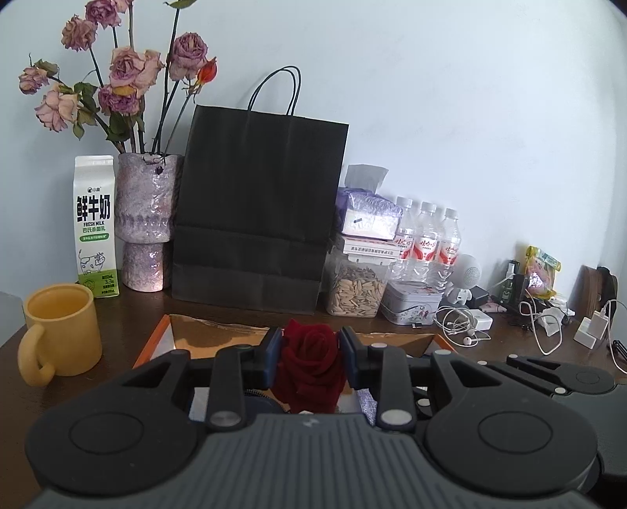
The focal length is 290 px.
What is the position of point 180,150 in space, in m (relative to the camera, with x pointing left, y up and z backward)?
(0.239, 0.203, -0.472)

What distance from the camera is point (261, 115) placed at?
421 millimetres

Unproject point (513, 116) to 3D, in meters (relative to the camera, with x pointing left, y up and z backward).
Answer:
(-0.539, 0.387, -0.570)

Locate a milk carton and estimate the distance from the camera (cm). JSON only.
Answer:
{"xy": [95, 225], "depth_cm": 36.2}

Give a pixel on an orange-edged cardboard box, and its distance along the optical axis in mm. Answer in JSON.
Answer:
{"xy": [157, 337], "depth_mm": 247}

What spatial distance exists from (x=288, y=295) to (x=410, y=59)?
562 millimetres

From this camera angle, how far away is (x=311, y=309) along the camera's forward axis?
0.504 meters

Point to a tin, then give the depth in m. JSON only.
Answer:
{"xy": [412, 307], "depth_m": 0.513}

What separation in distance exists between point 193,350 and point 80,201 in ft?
0.949

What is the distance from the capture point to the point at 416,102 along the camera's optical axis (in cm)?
53.3

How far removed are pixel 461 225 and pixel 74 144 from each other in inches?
35.93

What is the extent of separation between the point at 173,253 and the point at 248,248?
14.8 cm

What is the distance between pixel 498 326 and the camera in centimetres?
56.9

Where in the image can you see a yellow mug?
(59, 329)

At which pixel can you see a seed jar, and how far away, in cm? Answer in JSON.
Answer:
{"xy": [357, 290], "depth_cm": 50.5}

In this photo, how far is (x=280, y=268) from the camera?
480mm

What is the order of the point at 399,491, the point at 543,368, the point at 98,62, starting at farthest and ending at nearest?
the point at 98,62 → the point at 543,368 → the point at 399,491

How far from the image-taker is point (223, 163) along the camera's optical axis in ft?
1.401

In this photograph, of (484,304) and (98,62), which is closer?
(98,62)

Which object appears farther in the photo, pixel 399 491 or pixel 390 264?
pixel 390 264

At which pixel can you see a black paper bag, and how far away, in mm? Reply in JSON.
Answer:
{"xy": [259, 208], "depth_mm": 452}

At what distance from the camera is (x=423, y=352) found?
35.0 centimetres

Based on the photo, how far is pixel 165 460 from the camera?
4.1 centimetres
